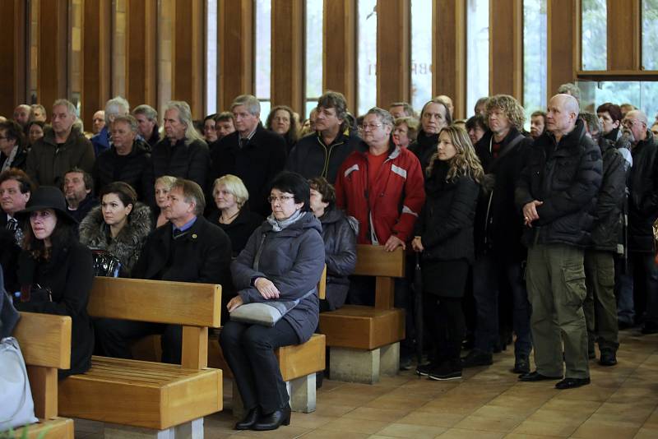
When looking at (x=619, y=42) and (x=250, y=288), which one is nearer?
(x=250, y=288)

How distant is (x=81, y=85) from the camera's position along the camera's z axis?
2800 cm

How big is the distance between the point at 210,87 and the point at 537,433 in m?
16.1

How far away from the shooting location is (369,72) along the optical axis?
23737 mm

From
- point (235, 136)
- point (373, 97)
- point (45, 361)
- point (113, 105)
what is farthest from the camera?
point (373, 97)

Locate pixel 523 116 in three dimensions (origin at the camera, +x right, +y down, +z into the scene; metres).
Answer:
(1.30, -0.69, 13.69)

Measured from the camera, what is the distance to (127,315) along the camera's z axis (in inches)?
396

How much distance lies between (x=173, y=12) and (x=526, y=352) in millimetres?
13715

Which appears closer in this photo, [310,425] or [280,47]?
[310,425]

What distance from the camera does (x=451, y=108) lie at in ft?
51.0

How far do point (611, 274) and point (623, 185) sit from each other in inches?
34.4

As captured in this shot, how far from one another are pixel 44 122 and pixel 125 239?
311 inches

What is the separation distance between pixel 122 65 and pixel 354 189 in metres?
14.4

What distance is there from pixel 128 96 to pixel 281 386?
16687 millimetres

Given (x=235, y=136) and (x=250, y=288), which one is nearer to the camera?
(x=250, y=288)

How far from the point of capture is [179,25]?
2586 cm

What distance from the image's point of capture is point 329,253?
507 inches

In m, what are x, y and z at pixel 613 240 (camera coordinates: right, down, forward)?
(1.84, 0.14, 13.25)

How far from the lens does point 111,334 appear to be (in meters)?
11.1

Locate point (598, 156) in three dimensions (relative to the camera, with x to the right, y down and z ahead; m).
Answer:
(1.60, -0.37, 12.19)

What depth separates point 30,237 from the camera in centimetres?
999

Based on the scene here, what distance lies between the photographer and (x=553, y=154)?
40.3 ft

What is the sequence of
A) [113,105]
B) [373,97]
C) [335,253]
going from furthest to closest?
1. [373,97]
2. [113,105]
3. [335,253]
